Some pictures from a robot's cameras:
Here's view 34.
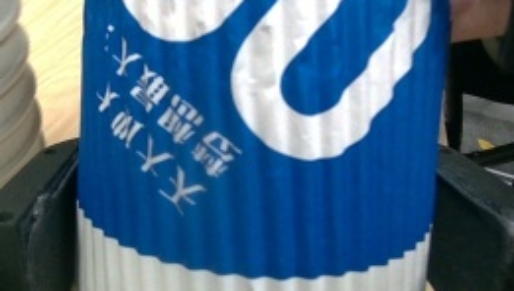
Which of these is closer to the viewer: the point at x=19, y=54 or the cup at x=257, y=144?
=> The cup at x=257, y=144
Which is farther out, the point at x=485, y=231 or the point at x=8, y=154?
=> The point at x=8, y=154
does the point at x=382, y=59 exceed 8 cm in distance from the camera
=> No
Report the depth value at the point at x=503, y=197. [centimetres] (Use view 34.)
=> 6.9 cm
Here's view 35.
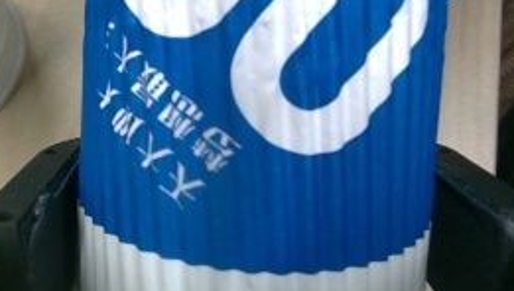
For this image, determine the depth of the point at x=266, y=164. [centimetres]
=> 5.3 cm
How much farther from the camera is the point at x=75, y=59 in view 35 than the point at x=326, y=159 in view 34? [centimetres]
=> 11.0 cm
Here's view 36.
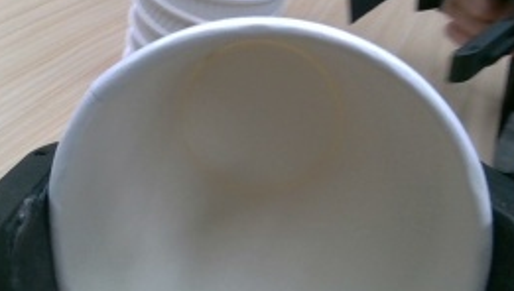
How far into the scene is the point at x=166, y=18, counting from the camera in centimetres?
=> 19.9 cm
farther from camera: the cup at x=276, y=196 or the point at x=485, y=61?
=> The point at x=485, y=61
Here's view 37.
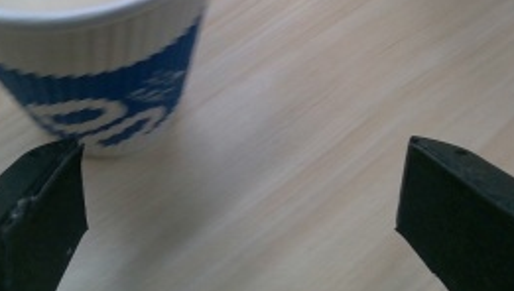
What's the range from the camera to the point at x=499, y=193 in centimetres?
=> 6.7 cm
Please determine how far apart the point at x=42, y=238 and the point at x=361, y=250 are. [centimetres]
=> 11.9 cm
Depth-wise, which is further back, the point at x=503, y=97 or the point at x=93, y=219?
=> The point at x=503, y=97
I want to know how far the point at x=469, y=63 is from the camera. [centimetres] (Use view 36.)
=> 24.7 cm
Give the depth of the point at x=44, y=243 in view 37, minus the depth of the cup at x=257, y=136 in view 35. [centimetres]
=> 2.2 cm
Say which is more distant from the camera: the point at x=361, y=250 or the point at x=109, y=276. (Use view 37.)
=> The point at x=361, y=250
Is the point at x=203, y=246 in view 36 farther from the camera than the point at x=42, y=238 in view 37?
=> Yes
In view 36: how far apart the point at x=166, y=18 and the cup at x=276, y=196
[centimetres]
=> 11.7 cm
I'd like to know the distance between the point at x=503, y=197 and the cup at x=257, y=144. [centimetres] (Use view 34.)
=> 4.1 cm
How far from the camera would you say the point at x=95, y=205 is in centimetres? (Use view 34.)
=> 6.0 cm
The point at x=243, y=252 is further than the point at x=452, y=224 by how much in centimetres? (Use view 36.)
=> 3.1 cm
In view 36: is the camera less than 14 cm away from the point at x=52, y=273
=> Yes
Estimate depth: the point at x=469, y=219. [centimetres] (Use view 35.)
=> 7.1 cm
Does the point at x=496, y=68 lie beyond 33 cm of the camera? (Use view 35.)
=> No
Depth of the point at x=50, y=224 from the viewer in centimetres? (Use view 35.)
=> 6.9 cm
